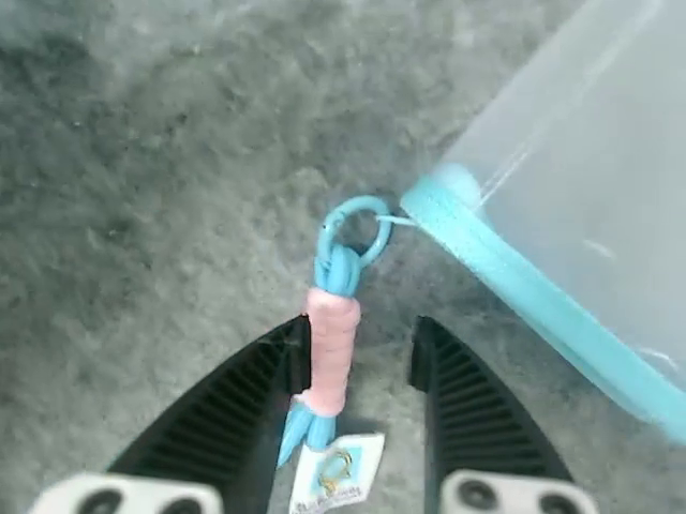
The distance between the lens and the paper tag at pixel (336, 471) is sixteen centimetres.
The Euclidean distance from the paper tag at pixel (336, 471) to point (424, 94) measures twelve centimetres.
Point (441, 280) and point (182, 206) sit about eight centimetres from each other.
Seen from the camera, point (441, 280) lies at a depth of fifteen centimetres.
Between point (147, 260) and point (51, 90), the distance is five centimetres.
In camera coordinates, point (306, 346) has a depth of twelve centimetres.
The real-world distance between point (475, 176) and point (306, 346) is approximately seven centimetres.
